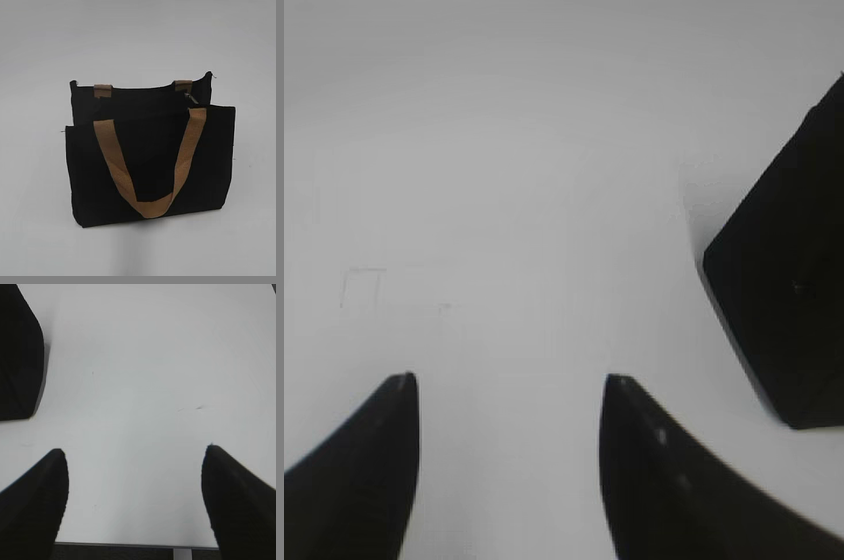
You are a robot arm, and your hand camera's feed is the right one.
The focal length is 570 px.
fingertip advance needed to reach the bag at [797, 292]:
19 centimeters
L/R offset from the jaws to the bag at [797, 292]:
right 16 centimeters
